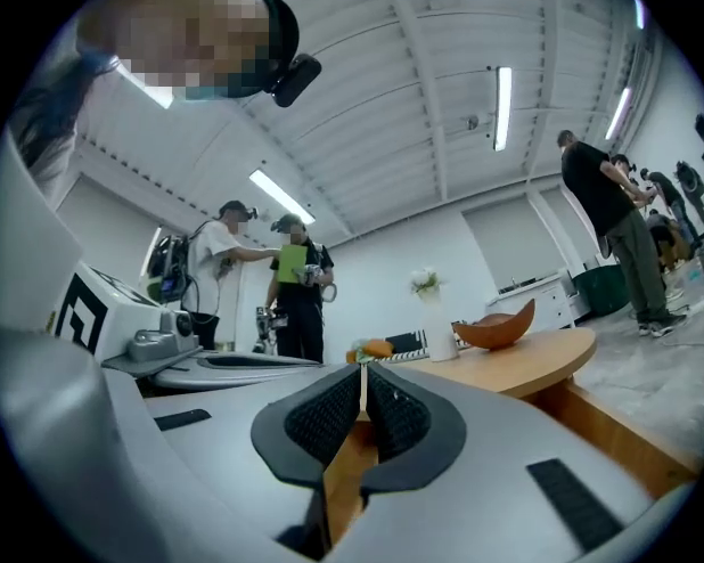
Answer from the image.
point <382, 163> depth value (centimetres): 214
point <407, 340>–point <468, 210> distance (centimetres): 254
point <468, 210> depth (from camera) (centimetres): 260
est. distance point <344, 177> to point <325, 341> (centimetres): 274
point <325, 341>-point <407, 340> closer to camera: point <407, 340>
